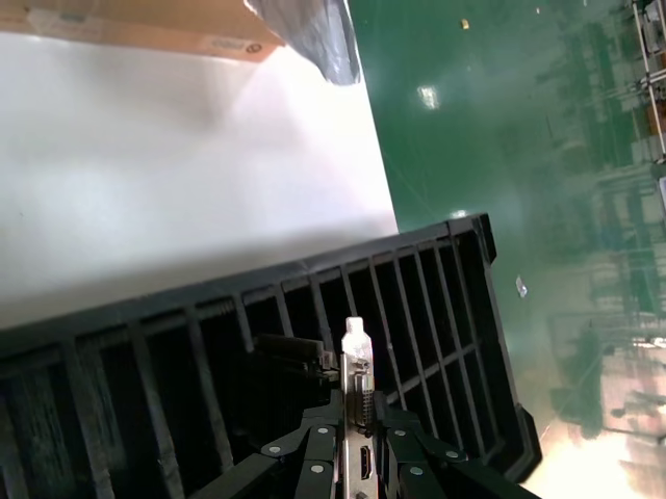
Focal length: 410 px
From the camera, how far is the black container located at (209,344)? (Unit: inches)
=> 12.5 in
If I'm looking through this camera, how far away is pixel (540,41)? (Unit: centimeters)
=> 311.9 cm
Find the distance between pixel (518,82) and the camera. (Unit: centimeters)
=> 277.7 cm
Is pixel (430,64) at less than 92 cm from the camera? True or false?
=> false
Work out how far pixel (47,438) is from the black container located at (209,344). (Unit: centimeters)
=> 15.5 cm
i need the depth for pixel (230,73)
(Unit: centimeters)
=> 49.5 cm
